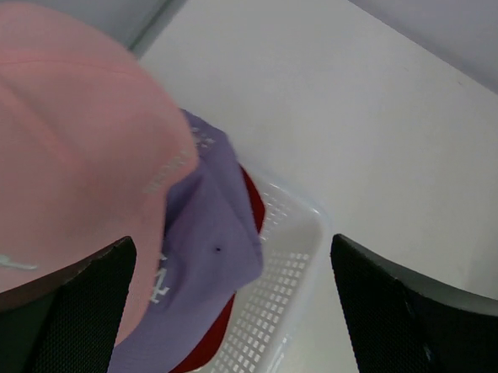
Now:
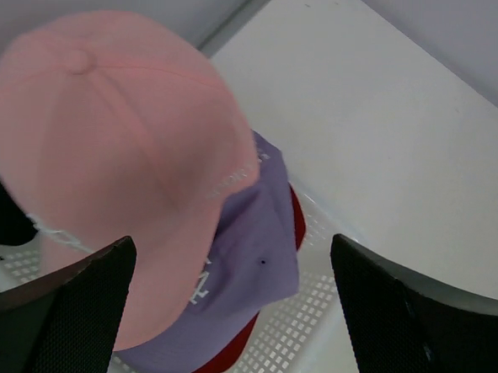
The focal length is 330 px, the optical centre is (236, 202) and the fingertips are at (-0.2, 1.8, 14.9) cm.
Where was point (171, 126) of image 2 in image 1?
[82, 121]
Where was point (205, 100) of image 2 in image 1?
[119, 89]
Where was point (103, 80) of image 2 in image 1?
out of view
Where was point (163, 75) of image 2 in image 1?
[64, 66]
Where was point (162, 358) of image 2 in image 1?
[133, 362]
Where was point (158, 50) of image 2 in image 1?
[56, 40]
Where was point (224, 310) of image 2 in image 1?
[190, 303]
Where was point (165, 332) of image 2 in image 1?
[130, 336]
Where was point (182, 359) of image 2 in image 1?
[156, 360]
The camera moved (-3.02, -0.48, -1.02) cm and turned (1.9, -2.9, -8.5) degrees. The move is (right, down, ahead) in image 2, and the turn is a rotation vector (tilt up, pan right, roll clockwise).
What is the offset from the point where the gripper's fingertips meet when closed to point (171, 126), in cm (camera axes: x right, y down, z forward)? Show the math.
Match in image 1: (82, 121)
Lens distortion: small
With the camera's turn undone = (82, 121) rotated by (-1.9, 2.9, 8.5) degrees = (115, 114)
Parallax in x = 115 - 171 = -56 px
Pixels from centre = 115 - 236 = -121 px
Depth = (focal length * move right - pixels from centre * move ahead) / parallax = (330 * (-3.02) - (-121) * (-1.02)) / (-56) = (-996.6 - 123.42) / (-56) = -1120.02 / (-56) = 20.0 cm
Right of the camera = (x - centre x) * depth / focal length = (171 - 236) * 20.0 / 330 = -3.9 cm
Down from the camera = (y - centre y) * depth / focal length = (126 - 202) * 20.0 / 330 = -4.6 cm
Offset = (right, down, depth) - fingertips = (-3.9, -4.6, 20.0) - (-0.2, 1.8, 14.9) = (-3.7, -6.4, 5.1) cm
Between the fingers? no
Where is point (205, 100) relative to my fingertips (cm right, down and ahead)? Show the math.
Match in image 1: (119, 89)
Lens distortion: small
With the camera's turn undone = (119, 89) rotated by (-1.9, 2.9, 8.5) degrees = (155, 88)
Parallax in x = 155 - 205 = -50 px
Pixels from centre = 155 - 236 = -81 px
Depth = (focal length * move right - pixels from centre * move ahead) / parallax = (330 * (-3.02) - (-81) * (-1.02)) / (-50) = (-996.6 - 82.62) / (-50) = -1079.22 / (-50) = 21.6 cm
Right of the camera = (x - centre x) * depth / focal length = (205 - 236) * 21.6 / 330 = -2.0 cm
Down from the camera = (y - centre y) * depth / focal length = (100 - 202) * 21.6 / 330 = -6.7 cm
Offset = (right, down, depth) - fingertips = (-2.0, -6.7, 21.6) - (-0.2, 1.8, 14.9) = (-1.8, -8.5, 6.7) cm
Between the fingers? no
